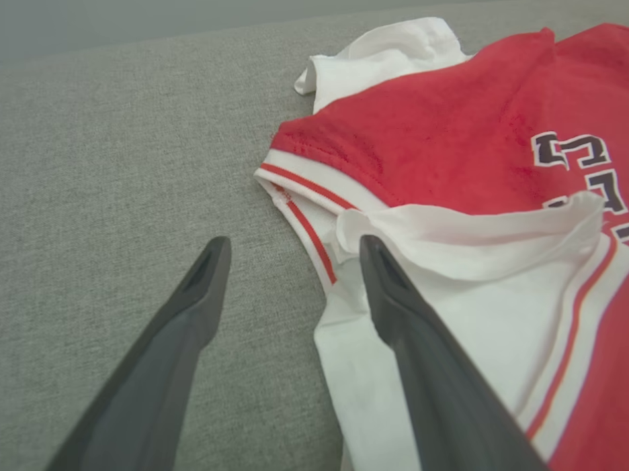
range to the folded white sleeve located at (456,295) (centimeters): 14
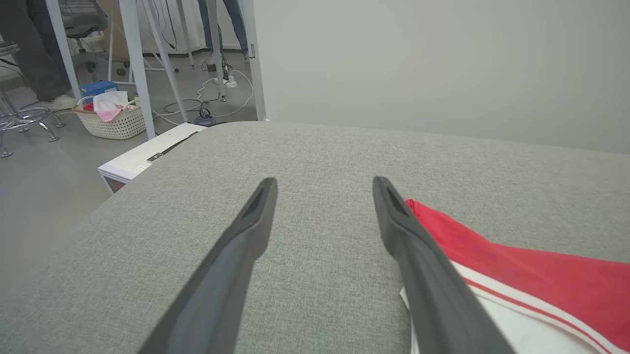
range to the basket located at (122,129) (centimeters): 113
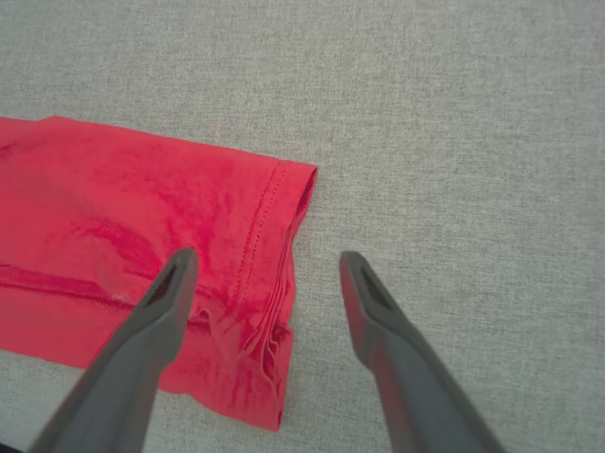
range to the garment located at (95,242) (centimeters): 18
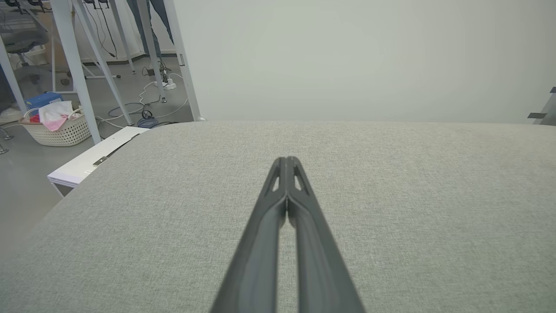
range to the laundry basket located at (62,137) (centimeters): 104
